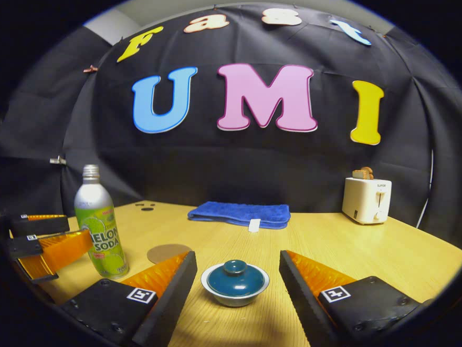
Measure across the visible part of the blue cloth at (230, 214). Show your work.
Actual span: about 37.6 cm
Opposite edges: (188, 212), (290, 217)
Apparent span = sqrt((290 - 188)^2 + (217 - 212)^2) = 102 px
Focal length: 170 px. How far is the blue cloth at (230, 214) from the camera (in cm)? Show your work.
Depth = focal length * actual span / apparent span = 170 * 37.6 / 102 = 62.7 cm
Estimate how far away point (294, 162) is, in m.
0.643
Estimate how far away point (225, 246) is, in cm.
38.7
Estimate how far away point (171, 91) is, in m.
0.594
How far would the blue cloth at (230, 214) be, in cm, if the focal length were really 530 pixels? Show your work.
Depth = focal length * actual span / apparent span = 530 * 37.6 / 102 = 195.4 cm
